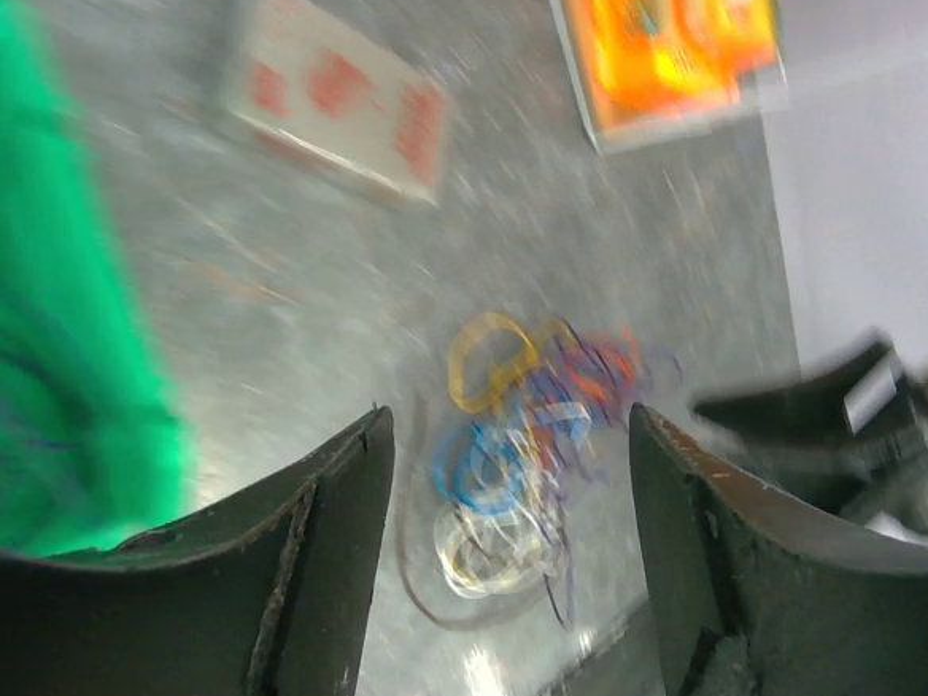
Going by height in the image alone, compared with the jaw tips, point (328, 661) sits lower.
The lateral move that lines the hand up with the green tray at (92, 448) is 14.5 centimetres to the left.
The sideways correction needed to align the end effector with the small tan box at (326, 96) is 8.6 centimetres to the left.
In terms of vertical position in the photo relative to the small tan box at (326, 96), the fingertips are further down.
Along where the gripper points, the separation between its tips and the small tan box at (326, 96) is 19.3 centimetres.
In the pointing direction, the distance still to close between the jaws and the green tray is 2.9 centimetres.
